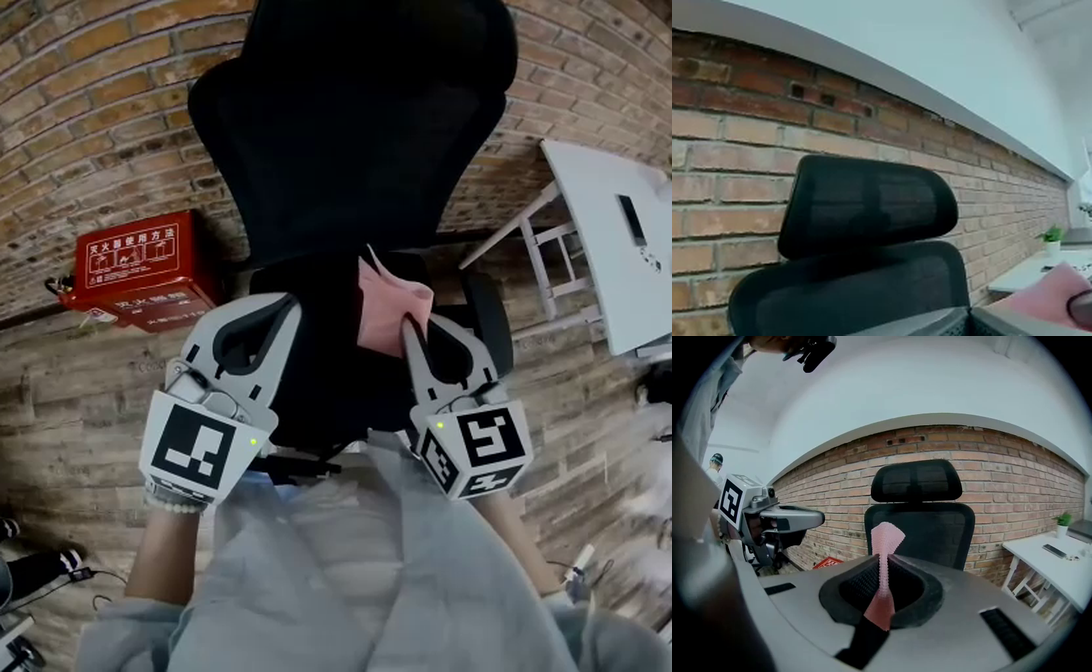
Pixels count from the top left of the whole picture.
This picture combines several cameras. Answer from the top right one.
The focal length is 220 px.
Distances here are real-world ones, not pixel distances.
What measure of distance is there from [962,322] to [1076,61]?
4.005 metres

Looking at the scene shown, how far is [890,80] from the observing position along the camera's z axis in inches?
25.10

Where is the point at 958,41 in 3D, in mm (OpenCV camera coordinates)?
(277, -541, 829)

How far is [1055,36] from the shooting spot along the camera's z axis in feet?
6.598

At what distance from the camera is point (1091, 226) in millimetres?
1974

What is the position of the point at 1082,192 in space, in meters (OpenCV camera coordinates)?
(2.757, 0.250, 2.166)

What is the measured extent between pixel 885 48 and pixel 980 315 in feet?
2.058

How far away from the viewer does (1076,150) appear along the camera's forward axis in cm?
230.2

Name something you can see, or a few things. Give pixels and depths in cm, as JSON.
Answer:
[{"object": "headrest", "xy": [866, 205], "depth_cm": 43.3}]

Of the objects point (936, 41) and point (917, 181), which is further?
point (936, 41)

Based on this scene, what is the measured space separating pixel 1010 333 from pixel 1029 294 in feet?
0.354

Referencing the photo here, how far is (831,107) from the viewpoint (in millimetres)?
626

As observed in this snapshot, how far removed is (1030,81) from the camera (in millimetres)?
1470

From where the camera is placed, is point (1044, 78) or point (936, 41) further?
point (1044, 78)

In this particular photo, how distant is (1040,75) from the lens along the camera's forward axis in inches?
71.75

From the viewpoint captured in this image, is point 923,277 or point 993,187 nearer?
point 923,277

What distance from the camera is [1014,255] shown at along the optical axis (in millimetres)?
1024

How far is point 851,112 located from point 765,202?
32.8 cm
